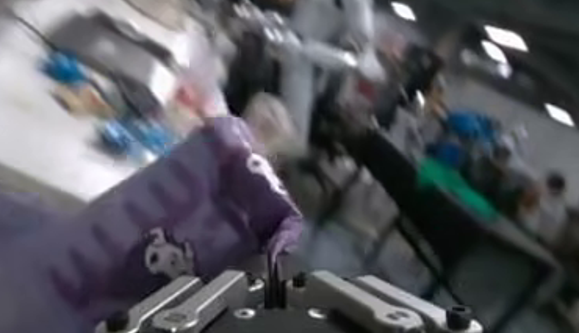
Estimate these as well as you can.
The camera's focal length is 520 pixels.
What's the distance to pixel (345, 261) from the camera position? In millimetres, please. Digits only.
3282
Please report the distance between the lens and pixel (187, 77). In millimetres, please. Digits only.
782
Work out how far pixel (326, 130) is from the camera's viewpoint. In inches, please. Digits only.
157.7
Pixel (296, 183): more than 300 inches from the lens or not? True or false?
False.
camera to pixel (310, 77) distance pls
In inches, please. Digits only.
90.0
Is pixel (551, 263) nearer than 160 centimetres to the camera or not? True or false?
False.
